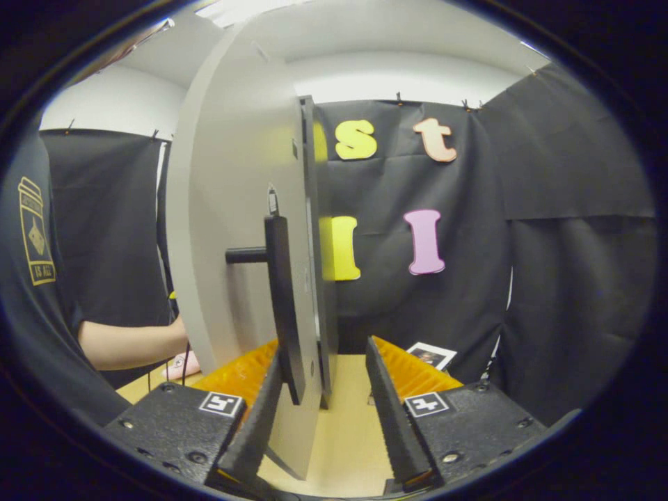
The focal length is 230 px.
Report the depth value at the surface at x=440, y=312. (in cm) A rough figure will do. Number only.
85

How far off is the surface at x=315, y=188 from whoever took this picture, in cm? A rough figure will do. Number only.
41

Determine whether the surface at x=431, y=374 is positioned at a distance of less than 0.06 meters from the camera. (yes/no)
No

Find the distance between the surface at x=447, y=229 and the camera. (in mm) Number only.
835

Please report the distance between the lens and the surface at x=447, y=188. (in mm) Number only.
825

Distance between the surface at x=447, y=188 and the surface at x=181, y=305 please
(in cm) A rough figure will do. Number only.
98

